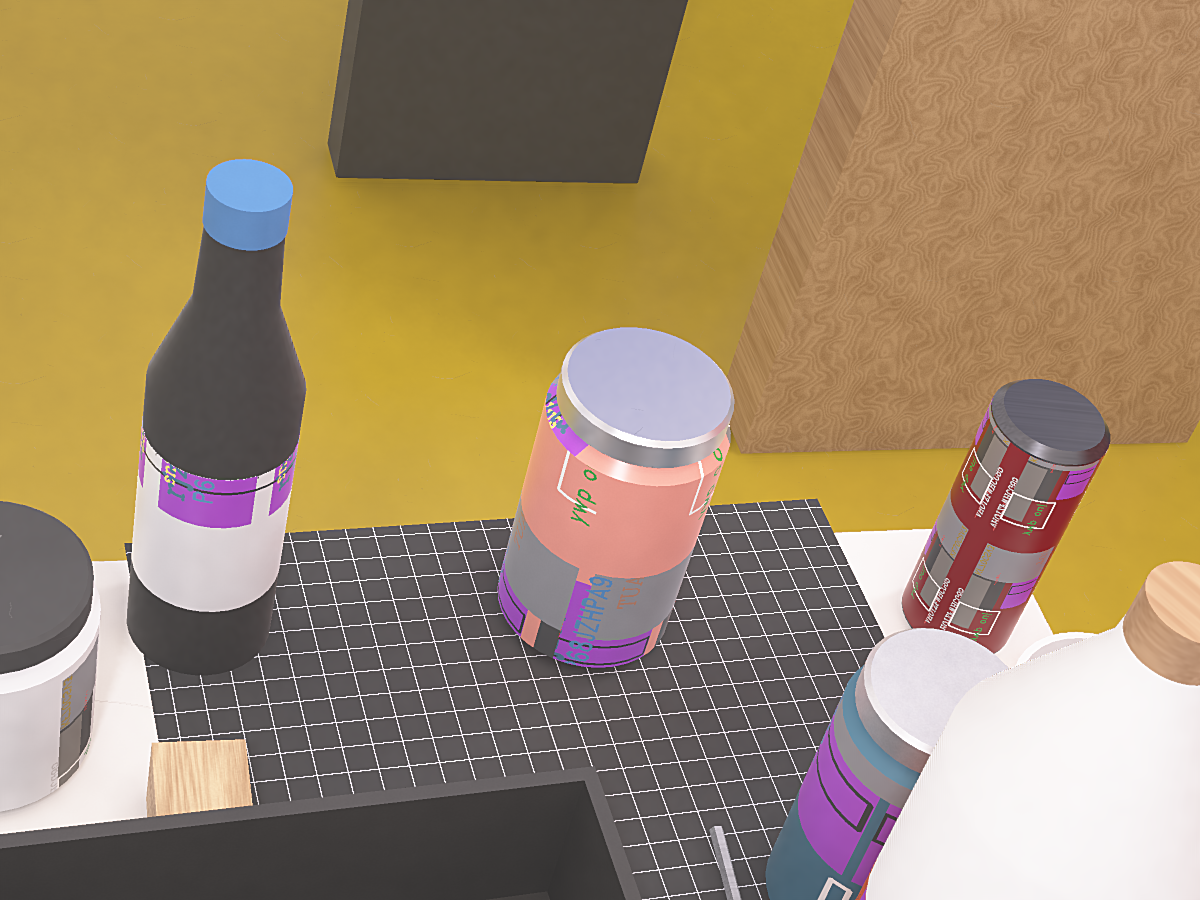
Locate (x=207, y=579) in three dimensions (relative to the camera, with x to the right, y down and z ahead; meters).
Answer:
(-0.155, 0.051, 0.810)

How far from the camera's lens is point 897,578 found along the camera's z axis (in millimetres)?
980

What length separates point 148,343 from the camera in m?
2.258

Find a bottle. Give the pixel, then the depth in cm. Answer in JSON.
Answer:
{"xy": [219, 440], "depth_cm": 75.9}

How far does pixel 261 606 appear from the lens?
0.842 metres

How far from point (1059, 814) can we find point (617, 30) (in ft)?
6.631

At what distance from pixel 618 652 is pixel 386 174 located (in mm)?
1743

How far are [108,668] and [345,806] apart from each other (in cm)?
16.5

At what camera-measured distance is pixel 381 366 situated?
2.311m

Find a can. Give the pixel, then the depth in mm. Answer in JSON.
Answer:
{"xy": [1006, 511], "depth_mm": 884}

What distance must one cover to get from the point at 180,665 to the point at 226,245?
210mm

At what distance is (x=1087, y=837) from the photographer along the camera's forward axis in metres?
0.559

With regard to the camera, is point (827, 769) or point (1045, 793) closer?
point (1045, 793)

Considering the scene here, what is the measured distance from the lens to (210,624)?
2.721ft

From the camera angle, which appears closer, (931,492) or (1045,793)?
(1045,793)

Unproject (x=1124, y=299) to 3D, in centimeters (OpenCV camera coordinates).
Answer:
(58.7, -16.8, 230.0)

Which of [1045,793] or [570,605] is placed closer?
[1045,793]

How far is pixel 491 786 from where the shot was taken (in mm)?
747

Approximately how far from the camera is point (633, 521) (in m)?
0.829
